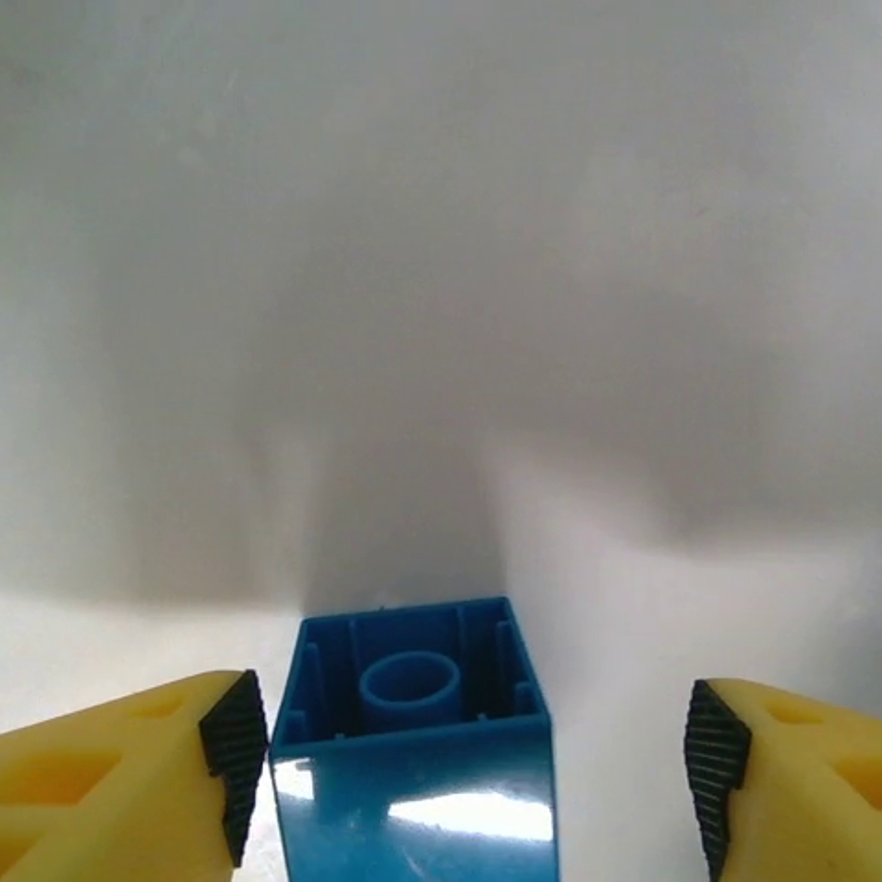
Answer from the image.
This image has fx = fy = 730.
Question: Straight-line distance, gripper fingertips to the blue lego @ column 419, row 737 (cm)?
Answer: Around 1.6 cm

